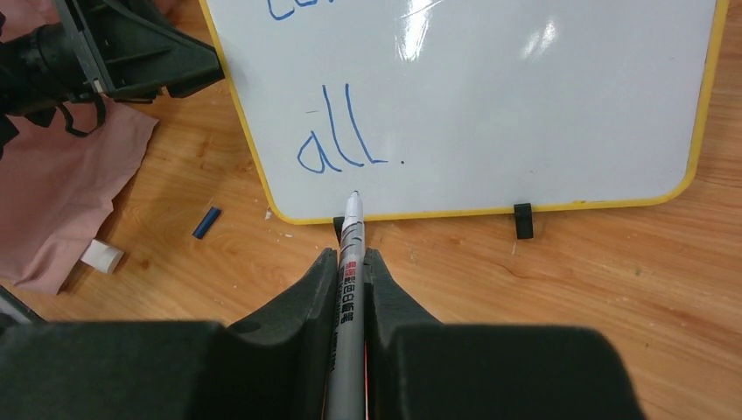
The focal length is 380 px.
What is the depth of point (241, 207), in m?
0.446
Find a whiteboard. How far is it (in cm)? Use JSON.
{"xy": [459, 107], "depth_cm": 28.2}
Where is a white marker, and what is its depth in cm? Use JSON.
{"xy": [348, 288], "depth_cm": 12.0}
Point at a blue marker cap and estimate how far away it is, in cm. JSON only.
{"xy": [214, 212], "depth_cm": 44.6}
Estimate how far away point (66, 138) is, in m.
0.533
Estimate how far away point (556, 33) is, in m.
0.244
